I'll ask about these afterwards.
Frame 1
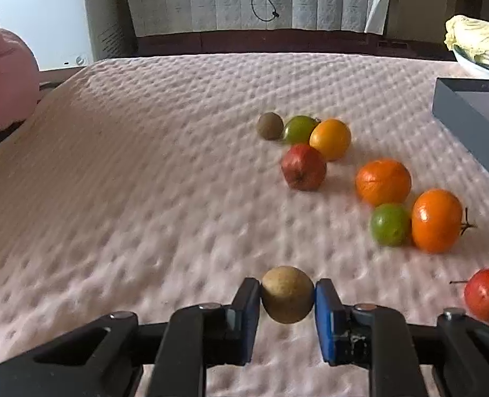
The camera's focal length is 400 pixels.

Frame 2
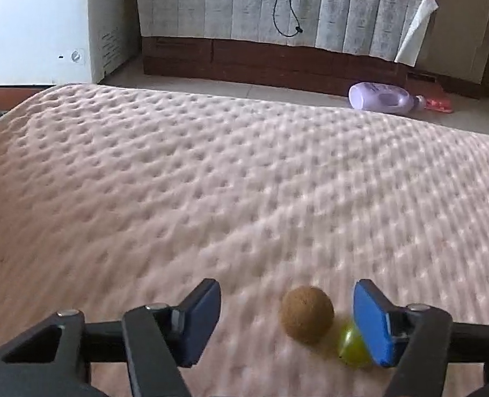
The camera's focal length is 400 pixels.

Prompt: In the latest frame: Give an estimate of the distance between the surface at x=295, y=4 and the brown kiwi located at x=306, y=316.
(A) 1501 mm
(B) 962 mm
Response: A

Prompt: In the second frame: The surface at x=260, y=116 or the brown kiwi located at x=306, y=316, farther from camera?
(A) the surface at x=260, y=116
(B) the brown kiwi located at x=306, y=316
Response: A

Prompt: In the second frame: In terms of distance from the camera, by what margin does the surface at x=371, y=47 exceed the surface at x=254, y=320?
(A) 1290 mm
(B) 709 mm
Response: A

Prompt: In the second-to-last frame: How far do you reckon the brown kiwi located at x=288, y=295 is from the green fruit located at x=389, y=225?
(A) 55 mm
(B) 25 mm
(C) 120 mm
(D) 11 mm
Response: C

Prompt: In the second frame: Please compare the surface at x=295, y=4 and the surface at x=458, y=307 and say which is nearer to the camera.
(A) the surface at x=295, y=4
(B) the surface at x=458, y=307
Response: B

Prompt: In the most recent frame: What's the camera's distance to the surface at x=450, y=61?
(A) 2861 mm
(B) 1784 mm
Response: B

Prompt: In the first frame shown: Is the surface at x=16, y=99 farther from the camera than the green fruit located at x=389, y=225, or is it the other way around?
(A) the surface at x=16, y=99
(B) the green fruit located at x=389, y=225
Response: A

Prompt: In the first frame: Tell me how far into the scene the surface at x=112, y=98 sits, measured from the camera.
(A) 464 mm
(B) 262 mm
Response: A

